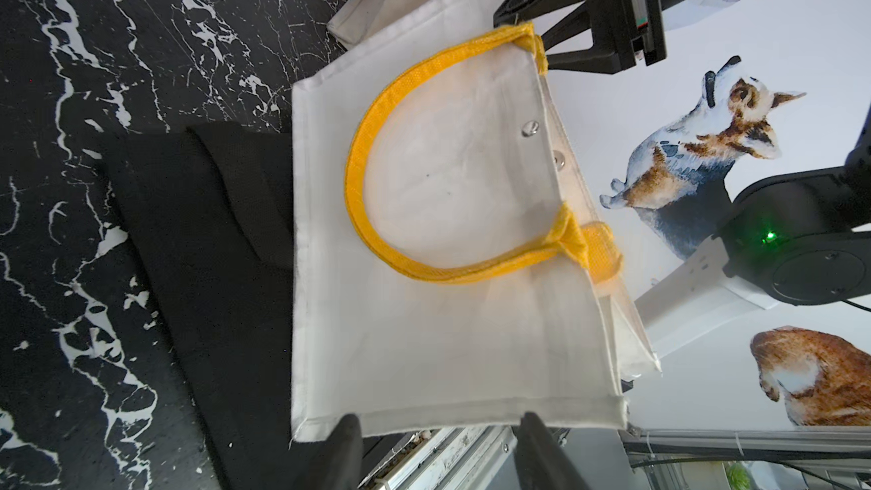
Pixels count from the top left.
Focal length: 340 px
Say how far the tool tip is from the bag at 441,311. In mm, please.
112 millimetres

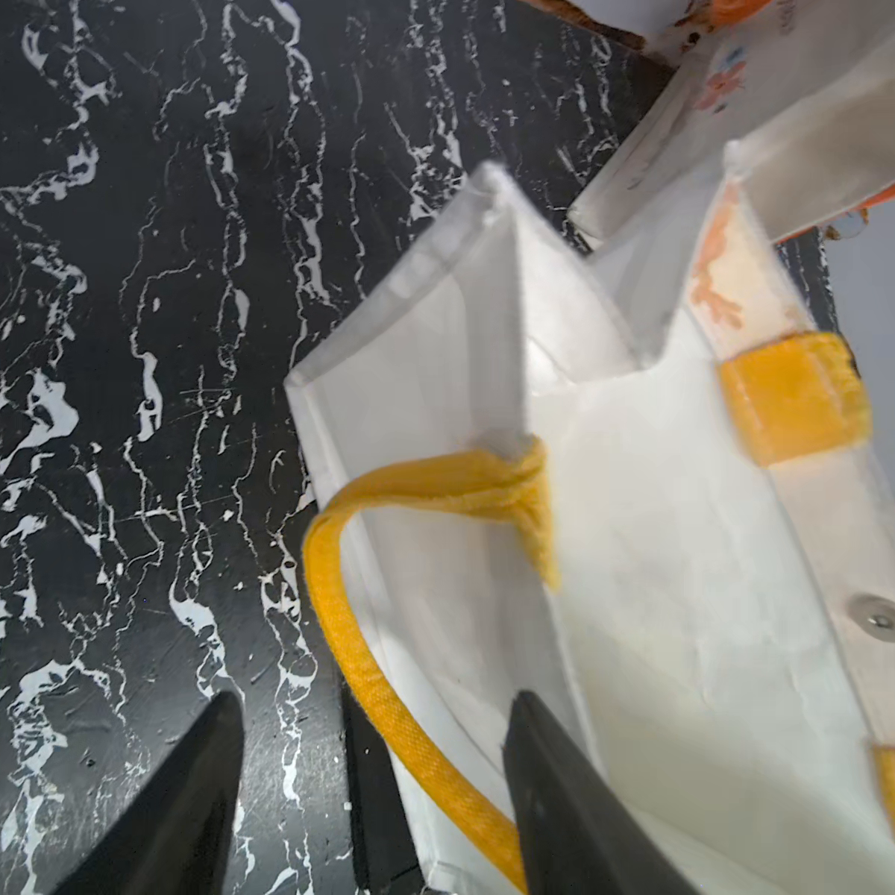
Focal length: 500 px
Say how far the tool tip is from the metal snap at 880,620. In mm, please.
194 millimetres

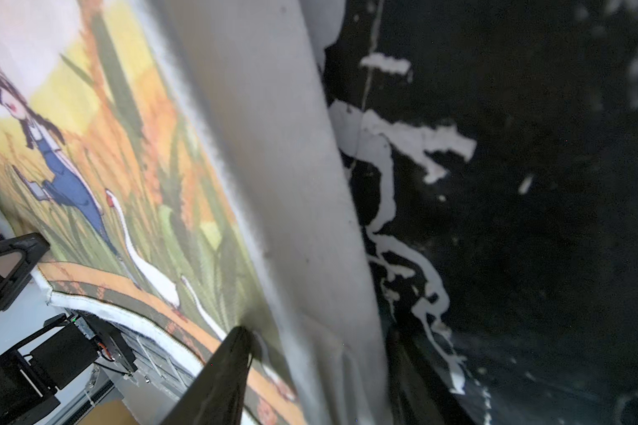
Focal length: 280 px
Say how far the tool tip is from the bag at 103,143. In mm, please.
91 millimetres

